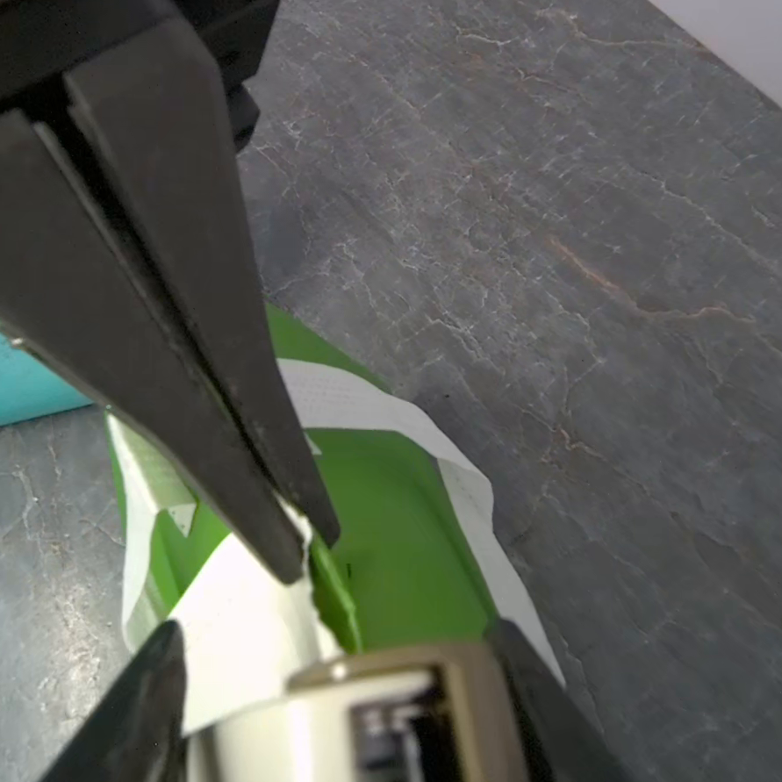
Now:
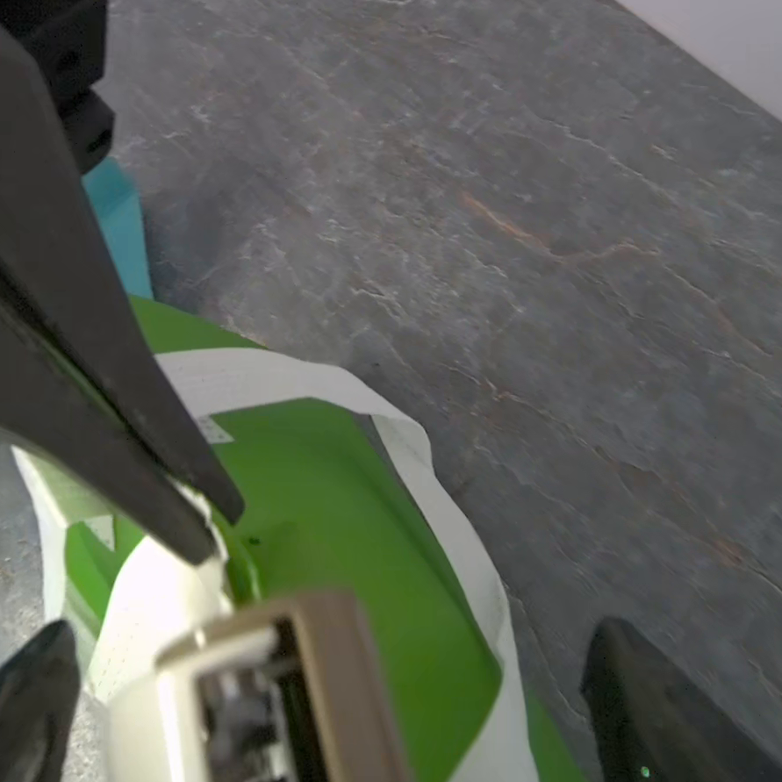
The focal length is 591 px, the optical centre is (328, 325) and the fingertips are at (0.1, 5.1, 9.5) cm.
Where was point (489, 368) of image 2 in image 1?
[564, 415]
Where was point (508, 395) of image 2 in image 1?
[582, 446]
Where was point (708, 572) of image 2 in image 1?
out of view
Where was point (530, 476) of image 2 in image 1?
[599, 533]
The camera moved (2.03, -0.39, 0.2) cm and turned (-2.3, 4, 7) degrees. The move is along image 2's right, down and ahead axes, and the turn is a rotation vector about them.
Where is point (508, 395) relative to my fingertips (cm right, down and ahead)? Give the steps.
In image 1: (582, 446)
Lens distortion: small
With the camera's turn undone = (582, 446) rotated by (2.3, -4, -7) degrees = (544, 390)
Shift in x = 544 − 508 = 36 px
Pixels from centre = 544 − 328 = 216 px
Depth = (focal length × move right − pixels from centre × move ahead) ÷ shift = (591 × 2.03 − 216 × 0.2) ÷ 36 = (1199.73 − 43.2) ÷ 36 = 1156.53 ÷ 36 = 32.1 cm
Right of the camera ≈ 9.8 cm
Down from the camera ≈ 3.6 cm
Offset = (right, down, depth) − fingertips = (9.8, 3.6, 32.1) − (0.1, 5.1, 9.5) = (9.7, -1.5, 22.6) cm
Would closing now pinch that exact spot? no
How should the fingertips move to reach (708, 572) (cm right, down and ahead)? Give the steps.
In image 1: out of view, so can't triangulate
Depth ≈ 27.7 cm
Right of the camera ≈ 17.8 cm
Down from the camera ≈ 10.9 cm
Offset = (right, down, depth) − fingertips = (17.8, 10.9, 27.7) − (0.1, 5.1, 9.5) = (17.7, 5.8, 18.2) cm
Would closing now pinch that exact spot? no
